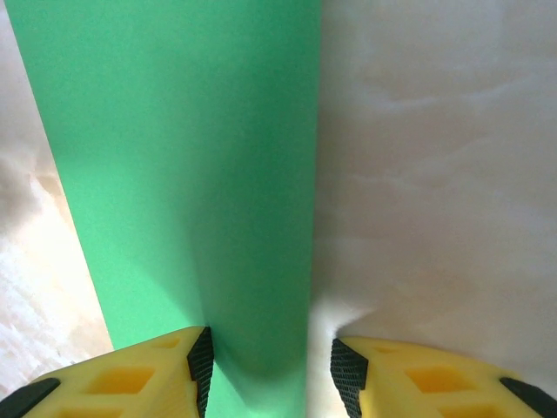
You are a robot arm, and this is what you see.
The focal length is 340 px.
Is the green paper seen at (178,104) less than 4 cm from the gripper's fingertips? No.
